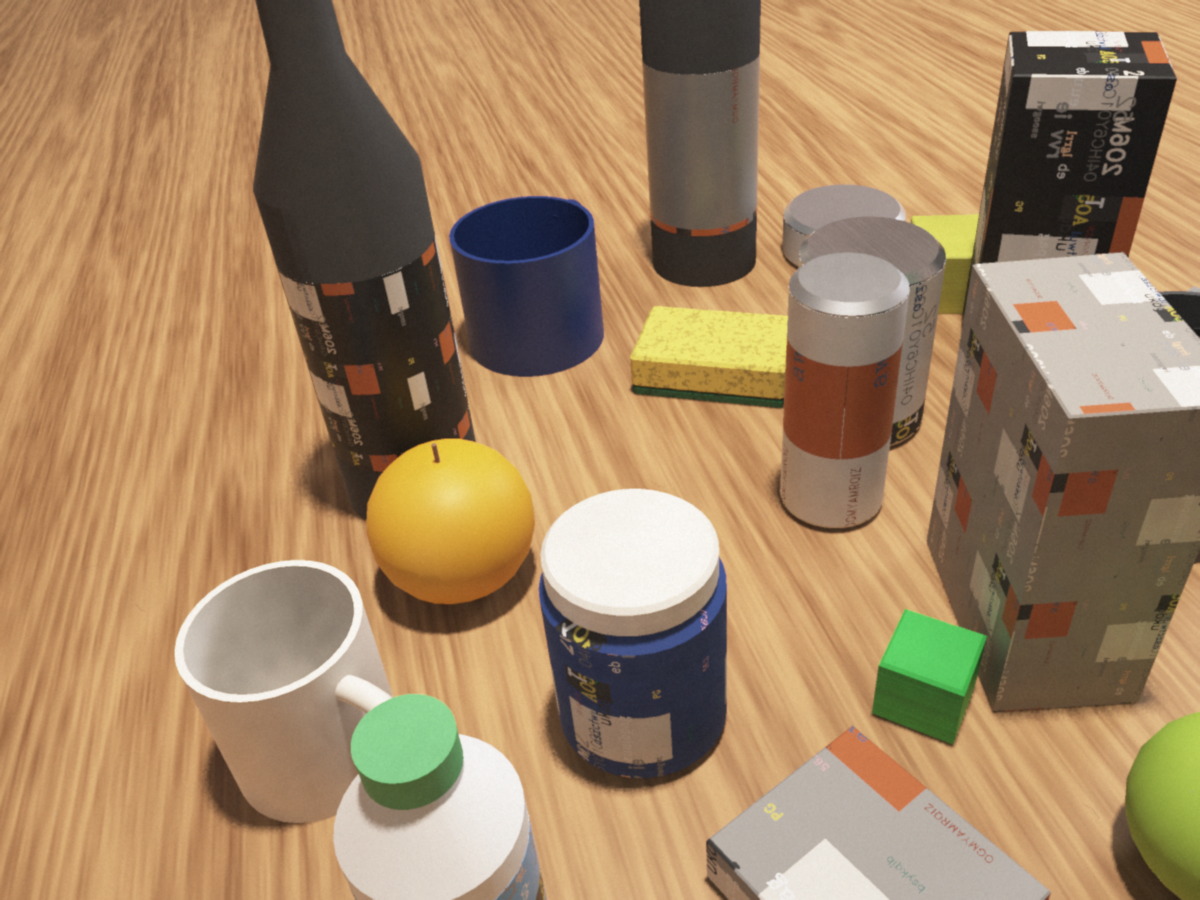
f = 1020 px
1. does the camera sit more than 300 mm from the spot at pixel [448, 571]
Answer in JSON.
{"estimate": true}
2. depth of the can at [840, 386]
Measure in millimetres. Answer in JSON.
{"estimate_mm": 466}
3. what's the real distance the can at [840, 386] to the box at [1072, 144]
Measure in millimetres. Answer in JSON.
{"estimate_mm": 188}
4. Compare the depth of the jar at [636, 631] and the box at [1072, 144]; which is closer to the camera? Answer in JSON.
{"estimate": "jar"}
5. From where this photo was taken, how far away is the spot at pixel [816, 281]? Measure in millimetres. Answer in JSON.
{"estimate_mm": 459}
6. Which is further off, the spot at pixel [911, 96] or the spot at pixel [383, 440]? Answer in JSON.
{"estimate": "spot at pixel [911, 96]"}
7. 900 mm: is the spot at pixel [444, 697] farther than that from the camera? Answer in JSON.
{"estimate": false}
8. Give me the depth of the spot at pixel [183, 747]. Measure in millimetres. Answer in JSON.
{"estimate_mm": 451}
